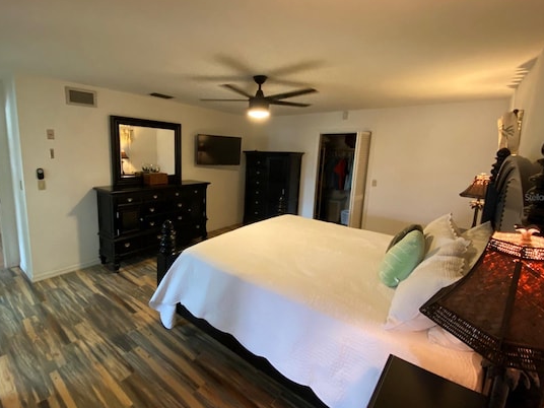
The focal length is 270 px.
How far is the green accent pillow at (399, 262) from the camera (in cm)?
172.8
